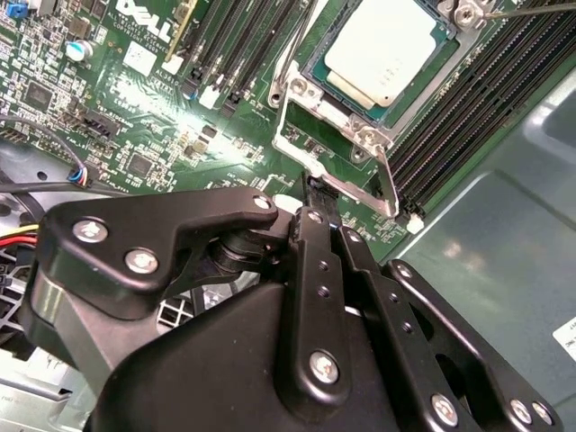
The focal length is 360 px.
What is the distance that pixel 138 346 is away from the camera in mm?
64

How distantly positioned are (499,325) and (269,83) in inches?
6.14

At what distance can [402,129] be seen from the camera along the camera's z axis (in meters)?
0.20

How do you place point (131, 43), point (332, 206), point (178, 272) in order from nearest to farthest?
point (178, 272) < point (332, 206) < point (131, 43)

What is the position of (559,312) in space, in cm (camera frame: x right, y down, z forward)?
(10.5, 3.8, 13.5)

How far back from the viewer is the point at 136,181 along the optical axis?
0.21 m

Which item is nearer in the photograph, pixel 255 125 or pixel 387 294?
pixel 387 294

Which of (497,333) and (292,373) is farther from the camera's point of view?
(497,333)

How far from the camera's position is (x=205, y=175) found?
0.21 m

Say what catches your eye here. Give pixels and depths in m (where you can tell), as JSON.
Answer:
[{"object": "thin wire lever", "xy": [290, 63]}, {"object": "cpu cover", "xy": [382, 175], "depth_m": 0.193}]

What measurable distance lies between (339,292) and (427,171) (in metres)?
0.14

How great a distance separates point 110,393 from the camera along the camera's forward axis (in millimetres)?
52

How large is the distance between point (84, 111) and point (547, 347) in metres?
0.24

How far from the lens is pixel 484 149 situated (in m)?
0.20

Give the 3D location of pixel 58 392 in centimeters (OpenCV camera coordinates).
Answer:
(-11.4, 9.0, 17.7)

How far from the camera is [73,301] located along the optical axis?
6.6cm

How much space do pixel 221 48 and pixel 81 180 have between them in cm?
9.9

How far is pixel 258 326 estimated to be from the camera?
7.5 cm
